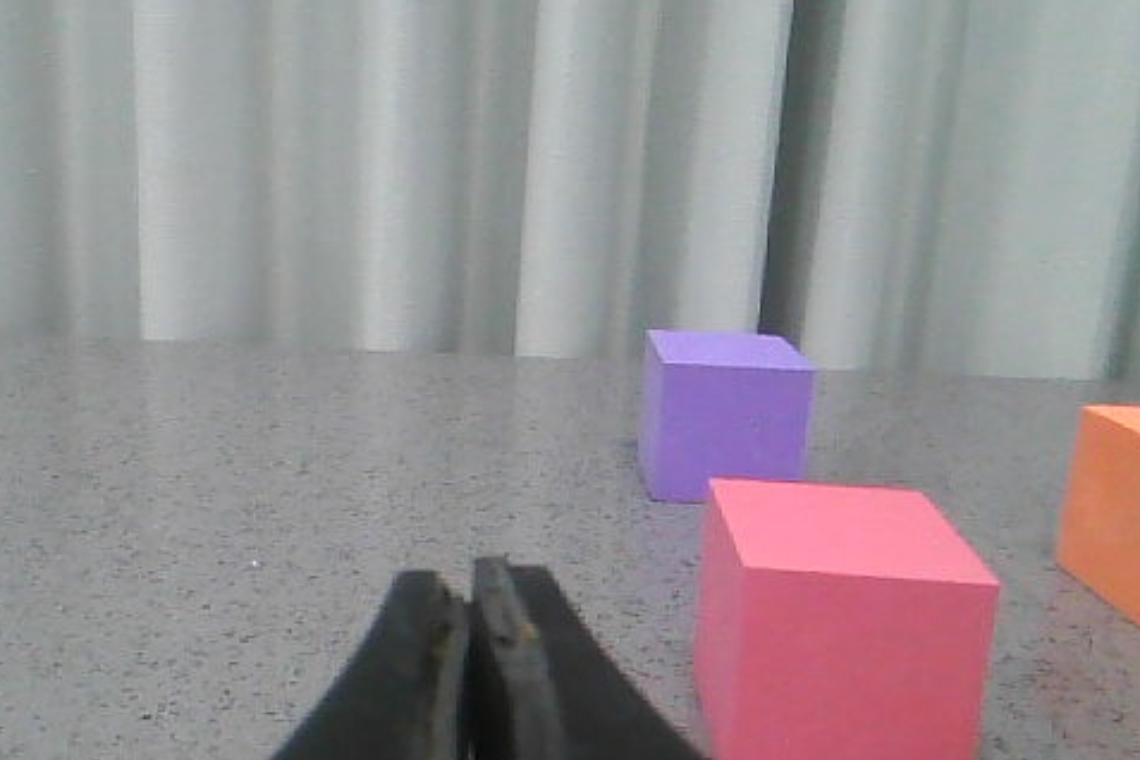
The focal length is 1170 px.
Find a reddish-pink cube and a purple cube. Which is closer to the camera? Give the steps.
Reddish-pink cube: at (842, 601), depth: about 28.3 cm
Purple cube: at (727, 395), depth: about 47.6 cm
Depths: 28.3 < 47.6
Closer to the camera: reddish-pink cube
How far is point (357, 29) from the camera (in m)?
0.688
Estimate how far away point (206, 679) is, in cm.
34.0
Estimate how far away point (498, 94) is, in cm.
71.9
